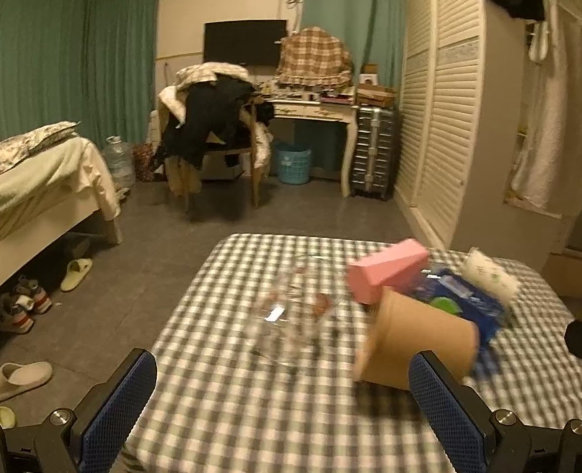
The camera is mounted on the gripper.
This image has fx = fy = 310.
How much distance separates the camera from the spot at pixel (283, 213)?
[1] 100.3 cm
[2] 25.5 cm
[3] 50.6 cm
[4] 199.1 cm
4
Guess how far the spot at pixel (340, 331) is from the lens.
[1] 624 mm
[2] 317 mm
2
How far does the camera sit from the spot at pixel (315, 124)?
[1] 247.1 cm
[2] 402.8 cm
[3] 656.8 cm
1
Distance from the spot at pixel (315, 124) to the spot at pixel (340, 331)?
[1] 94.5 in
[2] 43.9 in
1
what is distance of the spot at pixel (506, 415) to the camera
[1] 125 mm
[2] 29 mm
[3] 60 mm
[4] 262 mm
3
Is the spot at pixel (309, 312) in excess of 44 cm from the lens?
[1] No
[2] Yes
1
